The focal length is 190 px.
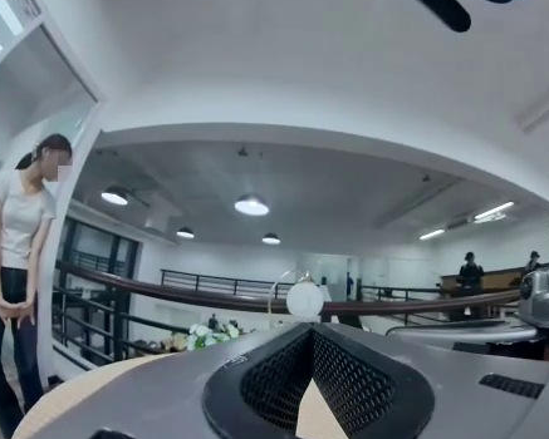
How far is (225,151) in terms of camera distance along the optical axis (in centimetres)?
312.9

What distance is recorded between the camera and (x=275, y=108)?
130.4 cm

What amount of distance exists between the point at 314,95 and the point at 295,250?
4.481m

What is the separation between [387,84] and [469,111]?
1.083 metres

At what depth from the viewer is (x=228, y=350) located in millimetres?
74

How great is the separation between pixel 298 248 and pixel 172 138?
175.95 inches

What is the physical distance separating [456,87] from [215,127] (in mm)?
2579

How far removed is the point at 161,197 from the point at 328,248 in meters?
4.465

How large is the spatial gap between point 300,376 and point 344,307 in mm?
980

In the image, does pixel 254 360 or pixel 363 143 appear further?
pixel 363 143

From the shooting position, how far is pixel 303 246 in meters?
5.360

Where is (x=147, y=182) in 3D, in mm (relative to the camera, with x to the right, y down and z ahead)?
(-2896, -853, 4040)

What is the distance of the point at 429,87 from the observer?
134.1 cm

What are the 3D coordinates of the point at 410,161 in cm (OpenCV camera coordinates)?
(109.7, -50.6, 129.7)

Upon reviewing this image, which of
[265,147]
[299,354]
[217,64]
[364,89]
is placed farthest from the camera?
[265,147]

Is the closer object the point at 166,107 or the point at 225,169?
the point at 166,107

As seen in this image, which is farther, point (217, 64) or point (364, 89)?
point (217, 64)

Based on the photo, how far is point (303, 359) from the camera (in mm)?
89

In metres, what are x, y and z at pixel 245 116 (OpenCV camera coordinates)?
(-0.222, -0.740, 1.294)

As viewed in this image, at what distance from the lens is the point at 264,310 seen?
939mm

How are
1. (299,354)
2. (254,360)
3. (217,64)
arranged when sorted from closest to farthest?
(254,360), (299,354), (217,64)

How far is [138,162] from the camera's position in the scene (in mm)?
3531

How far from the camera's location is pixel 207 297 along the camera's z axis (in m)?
0.974
